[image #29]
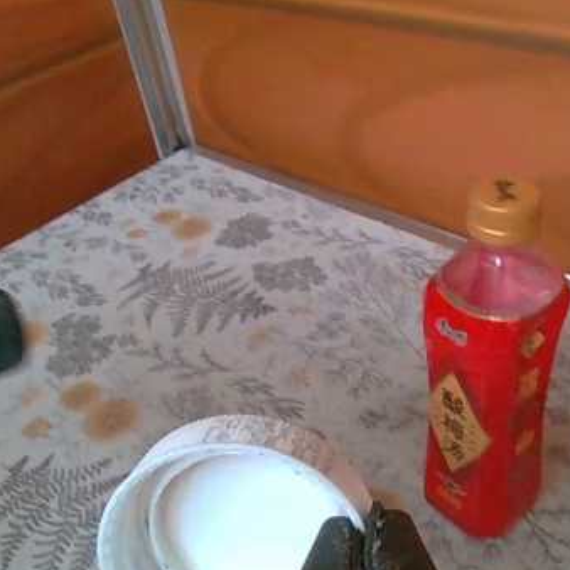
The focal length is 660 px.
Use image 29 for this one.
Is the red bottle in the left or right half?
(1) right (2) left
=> 1
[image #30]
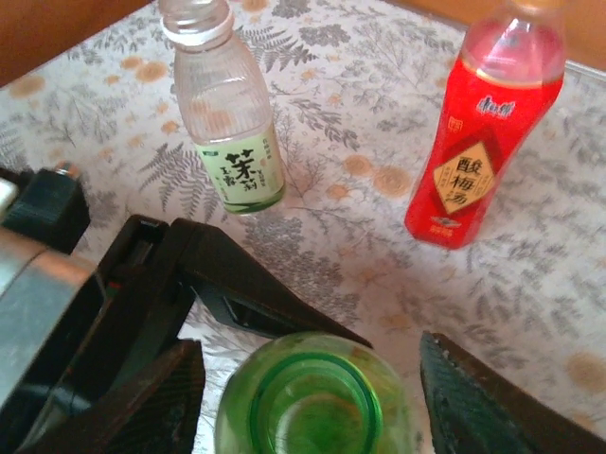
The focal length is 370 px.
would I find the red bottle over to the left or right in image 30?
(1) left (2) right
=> 2
